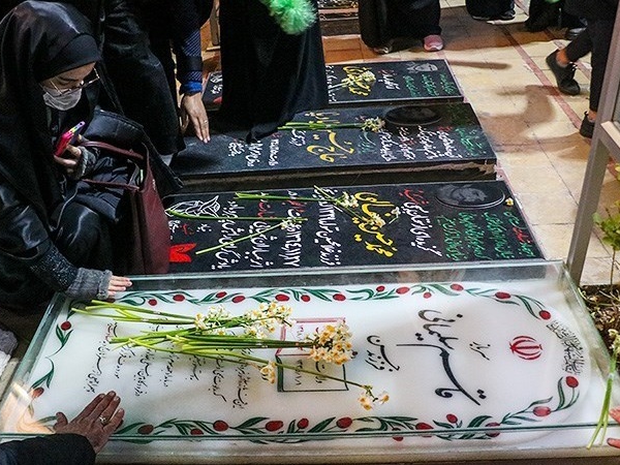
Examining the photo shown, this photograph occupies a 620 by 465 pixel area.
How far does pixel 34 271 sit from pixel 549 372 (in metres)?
1.37

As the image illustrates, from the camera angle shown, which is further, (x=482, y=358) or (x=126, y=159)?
(x=126, y=159)

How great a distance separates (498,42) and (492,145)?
1629 millimetres

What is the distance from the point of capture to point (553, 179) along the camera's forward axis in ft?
9.43

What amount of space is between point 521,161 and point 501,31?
6.77 feet

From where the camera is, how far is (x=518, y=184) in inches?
112

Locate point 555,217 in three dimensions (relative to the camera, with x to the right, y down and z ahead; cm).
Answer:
(95, -6, 262)

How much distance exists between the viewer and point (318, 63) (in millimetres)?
3065

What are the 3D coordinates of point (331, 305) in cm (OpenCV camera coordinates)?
(6, 21, 189)

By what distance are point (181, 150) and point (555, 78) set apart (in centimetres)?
223

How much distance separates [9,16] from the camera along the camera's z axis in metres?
1.61

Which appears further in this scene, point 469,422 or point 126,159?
point 126,159

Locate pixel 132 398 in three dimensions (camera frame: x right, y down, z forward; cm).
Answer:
(-44, 42, 165)

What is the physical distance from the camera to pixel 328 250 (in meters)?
2.34

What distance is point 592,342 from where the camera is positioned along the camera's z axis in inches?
67.6

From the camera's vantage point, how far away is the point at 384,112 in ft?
10.9

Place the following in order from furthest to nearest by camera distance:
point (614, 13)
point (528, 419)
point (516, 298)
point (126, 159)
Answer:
1. point (614, 13)
2. point (126, 159)
3. point (516, 298)
4. point (528, 419)

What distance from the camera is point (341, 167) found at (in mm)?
2795

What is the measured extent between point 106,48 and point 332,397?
1.53 m

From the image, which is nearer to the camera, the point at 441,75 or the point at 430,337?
the point at 430,337

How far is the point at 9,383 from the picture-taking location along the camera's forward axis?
5.57 ft

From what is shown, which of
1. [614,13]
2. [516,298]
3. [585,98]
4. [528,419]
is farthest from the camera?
[585,98]

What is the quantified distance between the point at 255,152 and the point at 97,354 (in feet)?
4.65
